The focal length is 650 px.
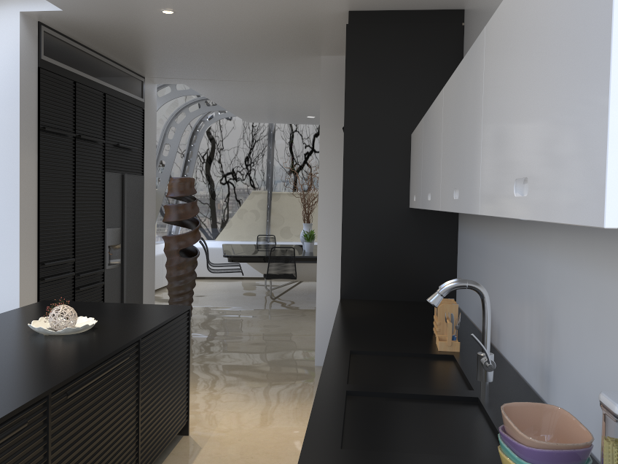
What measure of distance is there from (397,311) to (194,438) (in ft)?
5.08

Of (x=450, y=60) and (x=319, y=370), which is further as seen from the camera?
(x=319, y=370)

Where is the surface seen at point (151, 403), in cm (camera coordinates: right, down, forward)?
(-85, 92, 346)

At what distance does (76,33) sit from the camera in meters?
5.29

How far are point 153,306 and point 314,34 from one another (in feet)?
8.42

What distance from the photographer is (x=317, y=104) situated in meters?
9.01

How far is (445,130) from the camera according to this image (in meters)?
2.60

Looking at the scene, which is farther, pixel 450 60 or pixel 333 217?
pixel 333 217

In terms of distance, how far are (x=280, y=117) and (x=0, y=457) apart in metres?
8.87

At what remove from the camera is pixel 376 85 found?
4.57m

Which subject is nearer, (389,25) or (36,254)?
(389,25)

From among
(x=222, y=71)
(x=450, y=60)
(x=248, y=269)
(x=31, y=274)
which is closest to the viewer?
(x=450, y=60)

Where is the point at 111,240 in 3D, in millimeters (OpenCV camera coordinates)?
(-1953, 83, 6334)

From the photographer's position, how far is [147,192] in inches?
290

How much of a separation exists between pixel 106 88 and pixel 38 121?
132 cm

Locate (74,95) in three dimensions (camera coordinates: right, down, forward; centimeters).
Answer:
(-203, -118, 555)

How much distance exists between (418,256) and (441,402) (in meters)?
2.32

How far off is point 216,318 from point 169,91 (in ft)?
11.7

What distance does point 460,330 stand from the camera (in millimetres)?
3594

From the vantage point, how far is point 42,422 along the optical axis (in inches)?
89.9

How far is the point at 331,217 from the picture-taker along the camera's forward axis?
6054 millimetres

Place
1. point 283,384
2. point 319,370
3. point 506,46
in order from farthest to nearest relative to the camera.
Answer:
1. point 319,370
2. point 283,384
3. point 506,46

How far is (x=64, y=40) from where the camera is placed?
5.32 m
